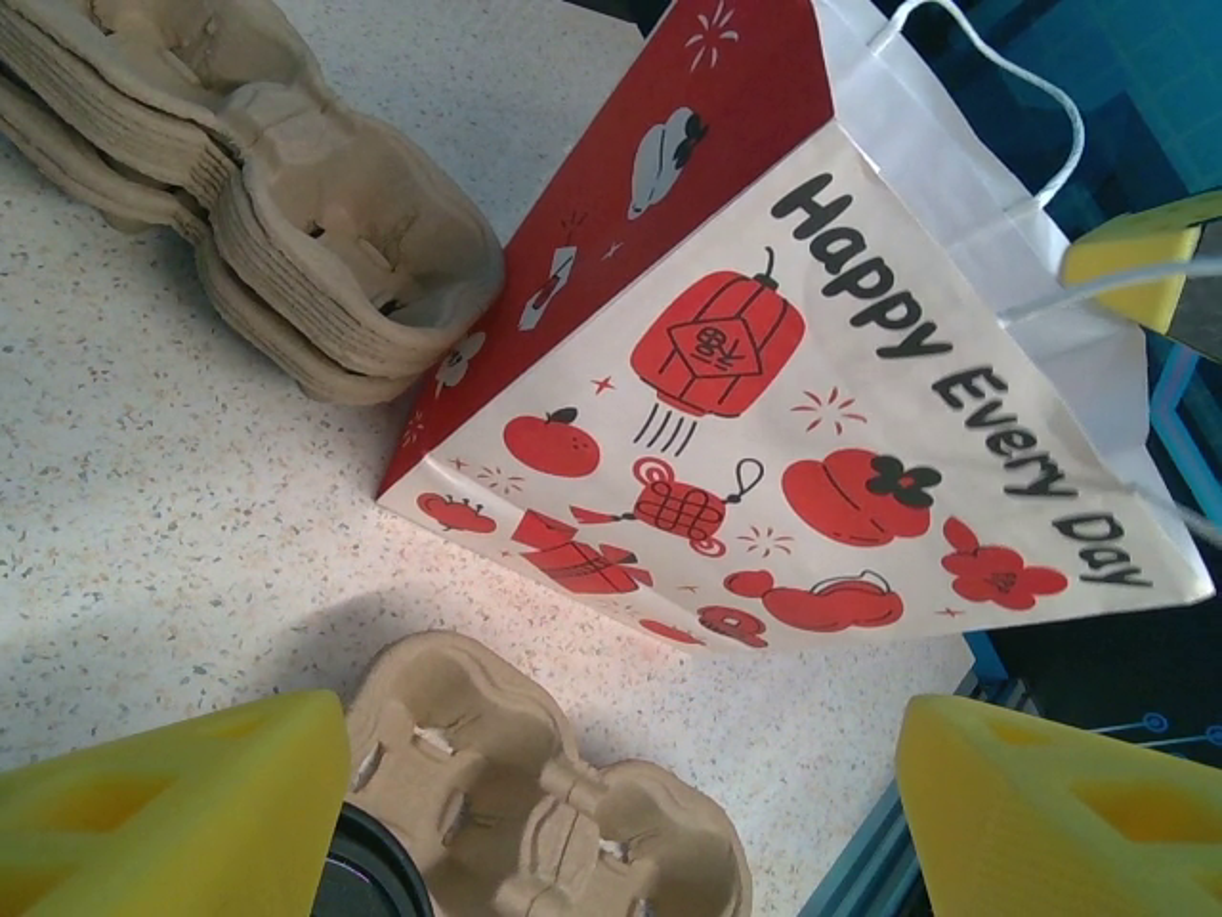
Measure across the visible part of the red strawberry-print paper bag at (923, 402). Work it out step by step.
True span ≈ 27.4 cm
Edges: (535, 208), (1184, 533)
Apparent span = sqrt((1184 - 535)^2 + (533 - 208)^2) = 726 px
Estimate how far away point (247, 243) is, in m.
0.273
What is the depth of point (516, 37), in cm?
59.9
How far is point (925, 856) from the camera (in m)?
0.086
